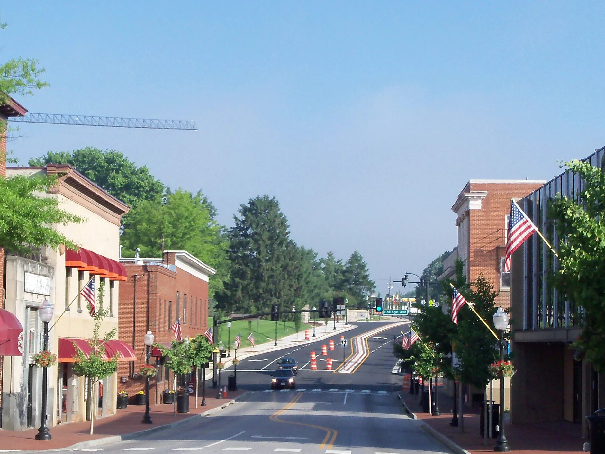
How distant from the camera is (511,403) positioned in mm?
42690

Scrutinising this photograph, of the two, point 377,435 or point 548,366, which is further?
point 548,366

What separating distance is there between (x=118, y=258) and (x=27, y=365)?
15.1 metres

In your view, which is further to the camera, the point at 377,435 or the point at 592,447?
the point at 377,435

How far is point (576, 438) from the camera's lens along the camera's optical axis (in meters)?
34.0

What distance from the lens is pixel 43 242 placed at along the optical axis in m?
21.8

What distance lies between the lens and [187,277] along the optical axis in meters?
66.2

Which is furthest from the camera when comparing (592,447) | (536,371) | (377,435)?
(536,371)

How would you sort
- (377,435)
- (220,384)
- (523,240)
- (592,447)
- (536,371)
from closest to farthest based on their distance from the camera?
(592,447), (523,240), (377,435), (536,371), (220,384)

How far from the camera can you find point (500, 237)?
235 ft

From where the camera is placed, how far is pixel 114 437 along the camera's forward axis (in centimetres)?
3120

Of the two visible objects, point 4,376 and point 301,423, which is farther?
point 301,423

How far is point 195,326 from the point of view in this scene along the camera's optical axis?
2732 inches

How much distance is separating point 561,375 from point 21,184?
97.0 feet

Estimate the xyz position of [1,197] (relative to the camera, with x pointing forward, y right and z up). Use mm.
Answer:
(20638, -6741, 655)

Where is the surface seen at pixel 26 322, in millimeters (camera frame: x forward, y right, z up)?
(33194, -9938, -3426)

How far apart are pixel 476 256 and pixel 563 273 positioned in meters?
58.7

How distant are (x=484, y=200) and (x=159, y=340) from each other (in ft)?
93.4

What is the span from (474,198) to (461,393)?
33.3 metres

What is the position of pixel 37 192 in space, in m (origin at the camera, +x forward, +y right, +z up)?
(30.63, -8.77, 1.14)

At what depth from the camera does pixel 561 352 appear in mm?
43568

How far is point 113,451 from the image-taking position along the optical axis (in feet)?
83.1

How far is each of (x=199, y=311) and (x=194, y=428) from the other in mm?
32207
